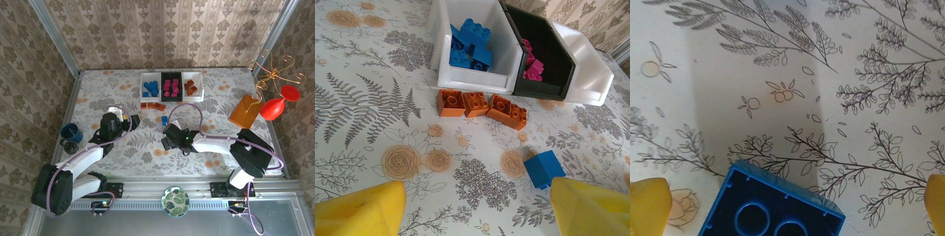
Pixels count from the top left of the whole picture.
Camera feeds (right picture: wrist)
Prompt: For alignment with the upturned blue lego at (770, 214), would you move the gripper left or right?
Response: The answer is left.

